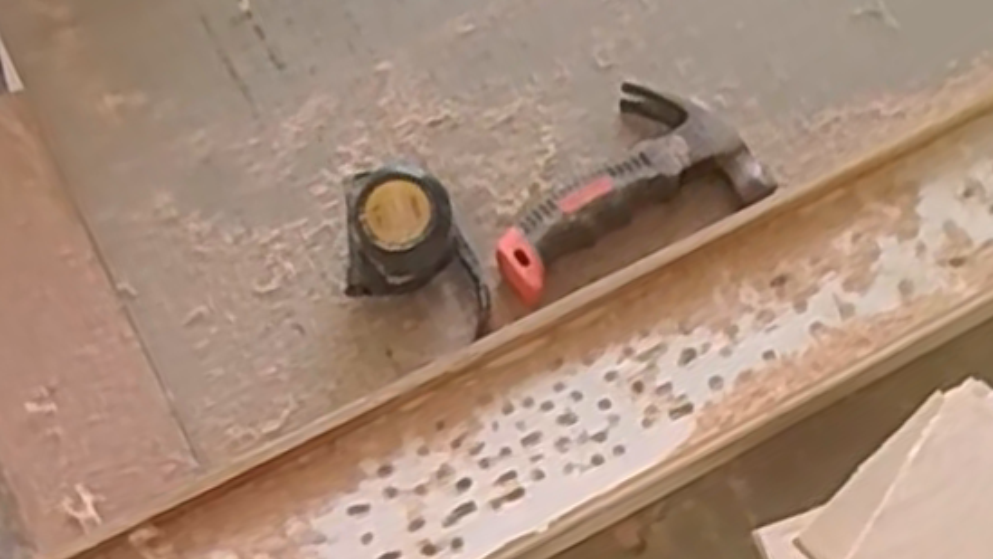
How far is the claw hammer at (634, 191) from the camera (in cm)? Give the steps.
Opposite edges: (496, 267), (750, 149)
Physical size across the line of sight ≈ 16.1 cm
Apparent size = sqrt((750 - 496)^2 + (267 - 149)^2) = 280 px
Focal length ≈ 1200 px
Distance = focal length * physical size / apparent size = 1200 * 16.1 / 280 = 69.0 cm
